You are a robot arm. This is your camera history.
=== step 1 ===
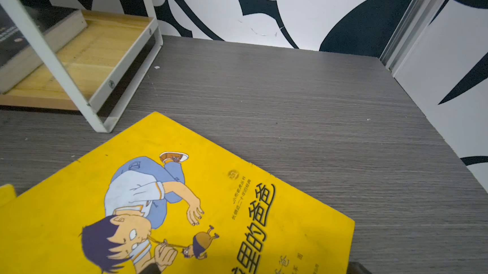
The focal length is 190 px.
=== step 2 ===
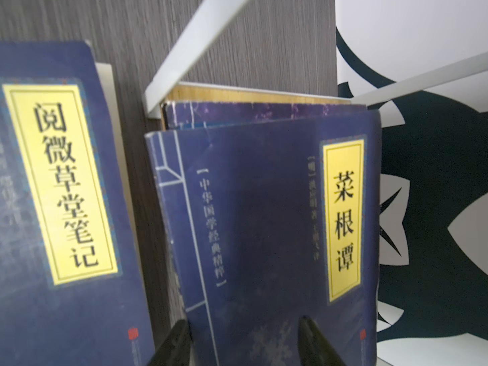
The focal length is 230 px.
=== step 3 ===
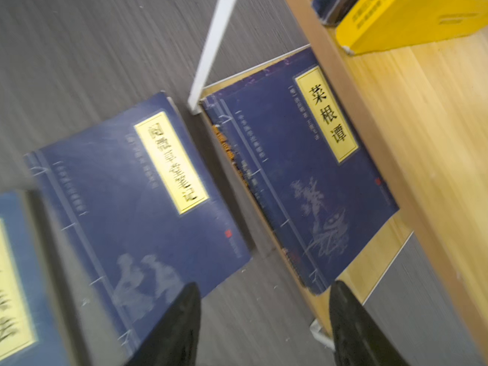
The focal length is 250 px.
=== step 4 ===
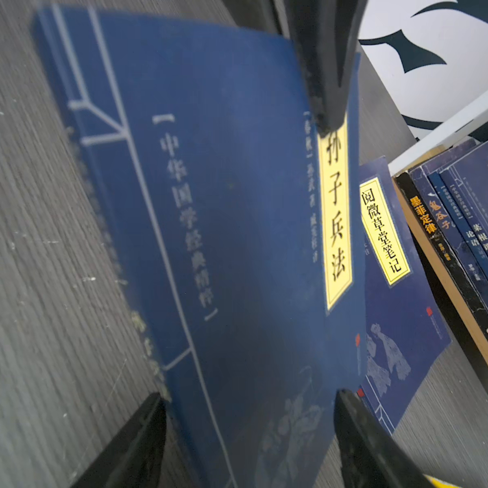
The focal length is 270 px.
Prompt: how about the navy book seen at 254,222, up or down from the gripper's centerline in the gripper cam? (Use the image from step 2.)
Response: up

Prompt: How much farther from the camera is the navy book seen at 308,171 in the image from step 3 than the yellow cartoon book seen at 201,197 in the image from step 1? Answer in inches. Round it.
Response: 3

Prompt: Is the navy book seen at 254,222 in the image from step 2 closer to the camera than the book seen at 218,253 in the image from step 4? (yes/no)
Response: No.

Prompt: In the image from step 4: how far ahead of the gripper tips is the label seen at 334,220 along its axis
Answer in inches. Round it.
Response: 2

